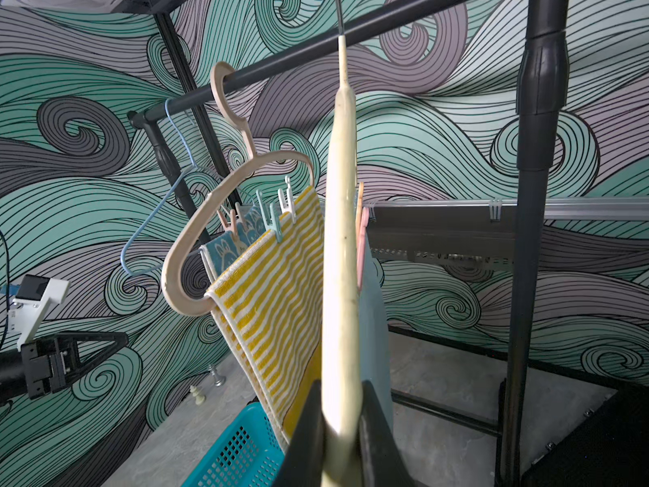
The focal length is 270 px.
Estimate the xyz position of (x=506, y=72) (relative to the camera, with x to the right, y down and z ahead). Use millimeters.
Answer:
(310, -273, 449)

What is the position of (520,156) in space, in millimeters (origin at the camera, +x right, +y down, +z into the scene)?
(163, -67, 218)

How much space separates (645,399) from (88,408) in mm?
1195

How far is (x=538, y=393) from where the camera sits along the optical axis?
1.927 feet

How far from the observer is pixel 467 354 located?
0.709m

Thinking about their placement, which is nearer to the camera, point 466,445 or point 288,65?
point 288,65

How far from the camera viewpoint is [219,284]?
292mm

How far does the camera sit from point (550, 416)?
0.544 metres

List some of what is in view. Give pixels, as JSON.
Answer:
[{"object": "hanger", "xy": [341, 210]}]

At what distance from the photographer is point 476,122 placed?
1.660 ft

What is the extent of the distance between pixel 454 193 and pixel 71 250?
88.0 cm

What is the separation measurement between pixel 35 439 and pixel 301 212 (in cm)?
77.3

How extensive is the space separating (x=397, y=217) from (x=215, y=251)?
16.50 inches

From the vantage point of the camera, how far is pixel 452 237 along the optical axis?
480 mm

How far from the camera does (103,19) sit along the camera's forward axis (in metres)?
0.681

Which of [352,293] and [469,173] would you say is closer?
[352,293]

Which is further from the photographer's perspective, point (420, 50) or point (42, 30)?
point (42, 30)

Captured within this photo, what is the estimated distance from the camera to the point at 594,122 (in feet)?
1.371
